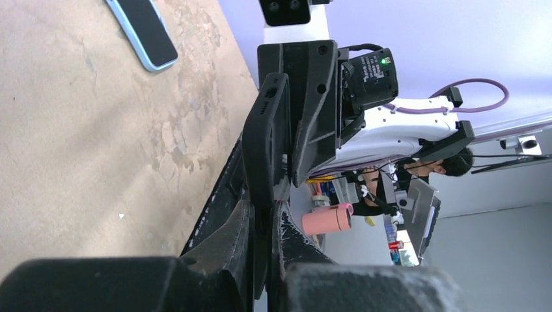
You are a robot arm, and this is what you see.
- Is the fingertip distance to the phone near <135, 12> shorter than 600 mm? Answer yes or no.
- yes
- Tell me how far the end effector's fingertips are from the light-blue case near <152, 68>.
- approx 30.4 cm
